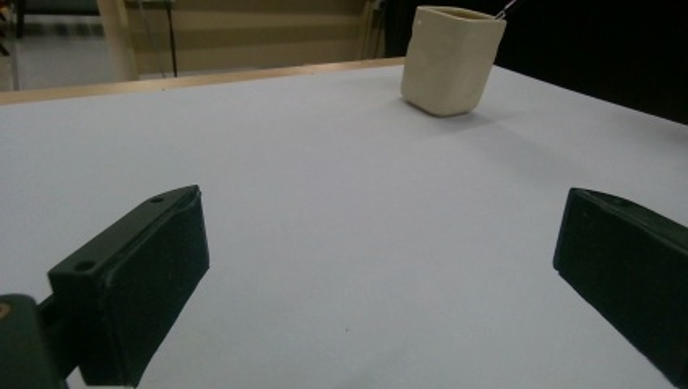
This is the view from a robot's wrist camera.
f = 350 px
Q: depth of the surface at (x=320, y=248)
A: 21.8 centimetres.
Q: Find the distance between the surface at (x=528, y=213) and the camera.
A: 27.7 centimetres.
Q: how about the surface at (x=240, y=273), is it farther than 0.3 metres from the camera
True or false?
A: False.
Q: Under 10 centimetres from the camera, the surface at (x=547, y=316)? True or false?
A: False.
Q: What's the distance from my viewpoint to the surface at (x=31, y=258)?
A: 18.4 centimetres.
